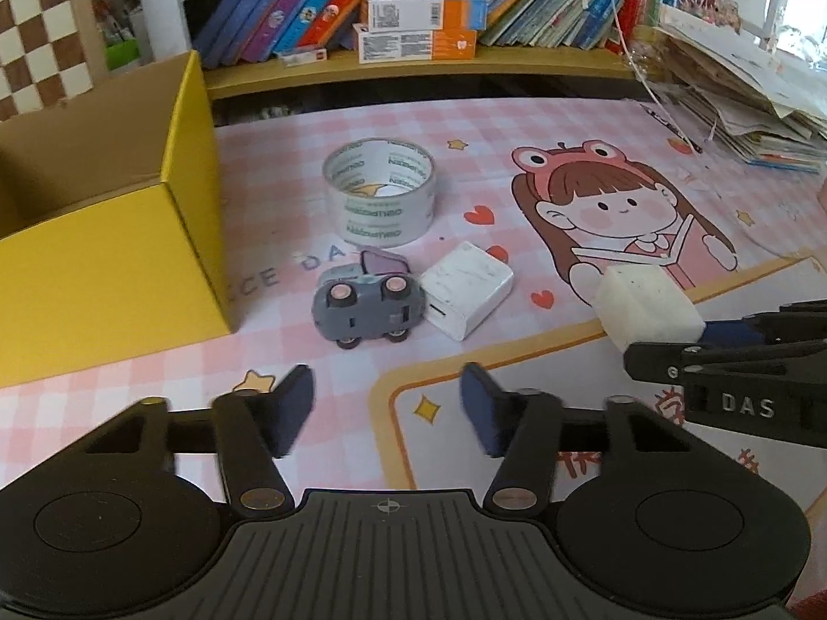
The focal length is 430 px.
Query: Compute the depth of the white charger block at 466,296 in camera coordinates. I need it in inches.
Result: 9.7 inches from the camera.
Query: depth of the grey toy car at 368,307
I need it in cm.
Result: Roughly 23.4 centimetres from the viewpoint.
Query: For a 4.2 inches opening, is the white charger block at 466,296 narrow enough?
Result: yep
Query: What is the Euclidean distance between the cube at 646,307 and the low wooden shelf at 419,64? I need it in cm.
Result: They're about 40.0 centimetres apart.
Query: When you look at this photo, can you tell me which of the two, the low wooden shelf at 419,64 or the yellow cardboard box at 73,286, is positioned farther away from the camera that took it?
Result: The low wooden shelf, by depth.
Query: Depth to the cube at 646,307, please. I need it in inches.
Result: I'd estimate 7.3 inches.
